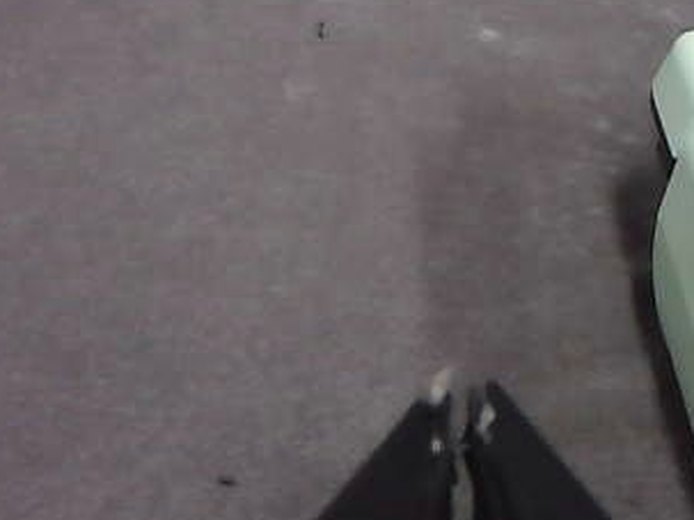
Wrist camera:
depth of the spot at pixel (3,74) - 16.1in
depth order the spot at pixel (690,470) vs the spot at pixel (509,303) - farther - the spot at pixel (509,303)
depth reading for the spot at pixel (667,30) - 18.8in
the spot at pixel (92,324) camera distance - 12.0in
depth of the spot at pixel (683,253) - 10.4in
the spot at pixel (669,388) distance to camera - 11.5in
